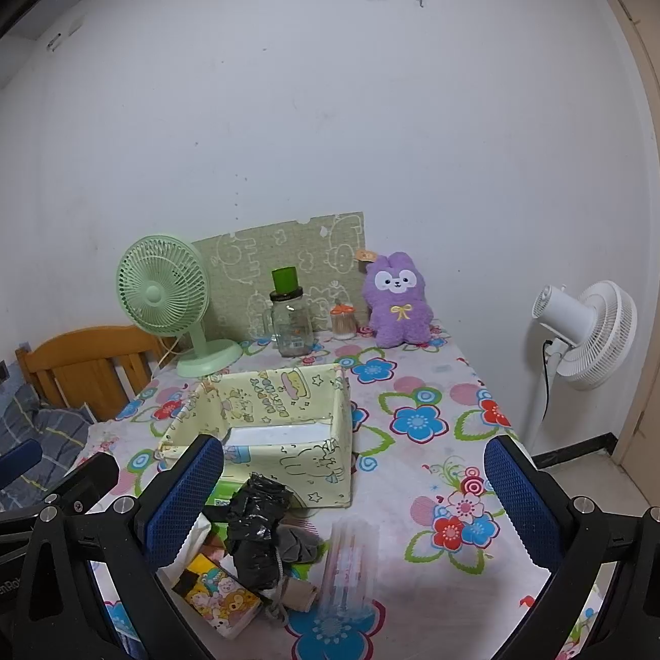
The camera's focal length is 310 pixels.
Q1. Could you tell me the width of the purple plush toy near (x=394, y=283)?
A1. 11.7 cm

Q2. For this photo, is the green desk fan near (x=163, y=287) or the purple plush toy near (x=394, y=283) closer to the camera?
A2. the green desk fan

